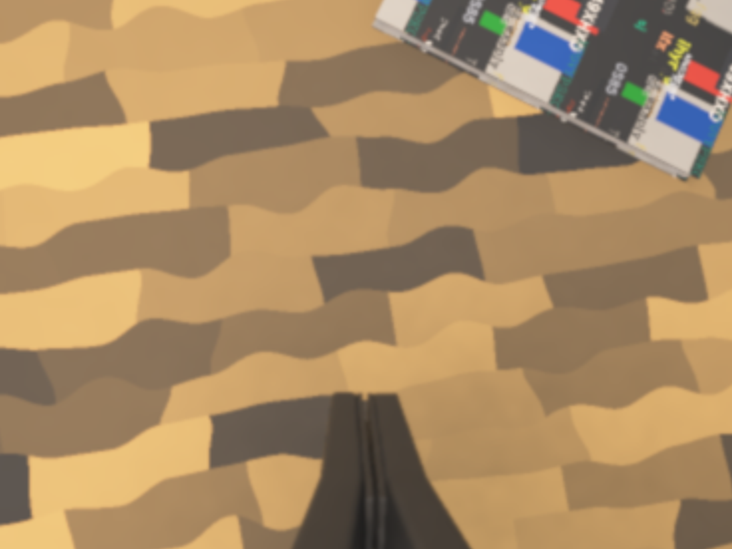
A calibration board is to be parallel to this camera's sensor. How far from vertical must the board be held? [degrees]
81
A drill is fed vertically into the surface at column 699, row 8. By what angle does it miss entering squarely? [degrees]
0
